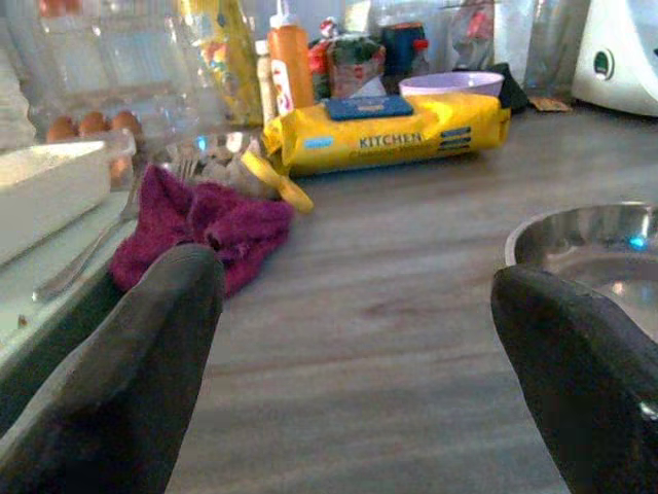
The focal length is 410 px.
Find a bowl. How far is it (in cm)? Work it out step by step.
Position in the image: (480, 86)
Edge pixels: (400, 83), (502, 84)
Size in the image = sqrt((502 - 400)^2 + (84 - 83)^2) = 102 px
Actual size: about 13.7 cm
Distance = focal length * actual size / size in the image = 410 * 13.7 / 102 = 55.1 cm
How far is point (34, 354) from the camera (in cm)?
20.8
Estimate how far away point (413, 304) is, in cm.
24.0
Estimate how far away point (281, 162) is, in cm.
41.2
